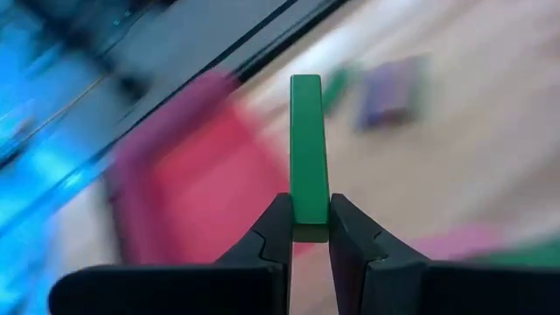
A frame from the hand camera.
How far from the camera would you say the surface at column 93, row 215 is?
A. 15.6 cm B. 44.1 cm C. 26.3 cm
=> B
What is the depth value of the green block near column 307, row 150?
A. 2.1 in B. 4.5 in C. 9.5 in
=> B
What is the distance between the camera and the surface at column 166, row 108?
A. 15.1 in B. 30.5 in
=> A
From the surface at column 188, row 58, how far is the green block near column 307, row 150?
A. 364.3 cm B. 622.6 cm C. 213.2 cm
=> C
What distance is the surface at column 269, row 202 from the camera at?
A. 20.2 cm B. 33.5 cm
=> B
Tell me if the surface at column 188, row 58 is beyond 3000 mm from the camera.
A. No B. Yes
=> A
